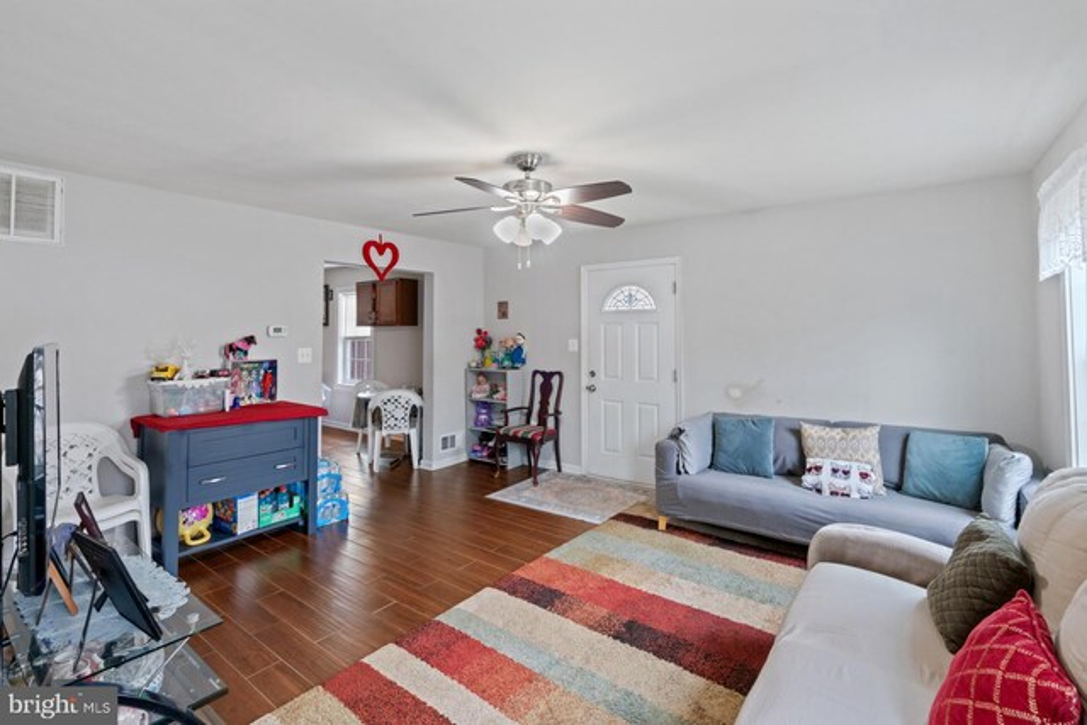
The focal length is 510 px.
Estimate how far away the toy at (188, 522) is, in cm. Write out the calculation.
Endpoints: (154, 525), (212, 525)
Physical size ~ 36.7 cm
Apparent size = 212 - 154 = 58 px
Depth = focal length * physical size / apparent size = 510 * 36.7 / 58 = 322.7 cm
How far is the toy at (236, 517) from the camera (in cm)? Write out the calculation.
Endpoints: (214, 514), (258, 514)
Physical size ~ 29.7 cm
Apparent size = 258 - 214 = 44 px
Depth = focal length * physical size / apparent size = 510 * 29.7 / 44 = 344.2 cm
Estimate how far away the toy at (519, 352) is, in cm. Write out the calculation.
Endpoints: (518, 332), (518, 368)
Physical size ~ 37.5 cm
Apparent size = 368 - 332 = 36 px
Depth = focal length * physical size / apparent size = 510 * 37.5 / 36 = 531.2 cm
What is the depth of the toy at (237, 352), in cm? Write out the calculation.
Endpoints: (222, 357), (257, 342)
Physical size ~ 27.5 cm
Apparent size = sqrt((257 - 222)**2 + (357 - 342)**2) = 38 px
Depth = focal length * physical size / apparent size = 510 * 27.5 / 38 = 369.1 cm
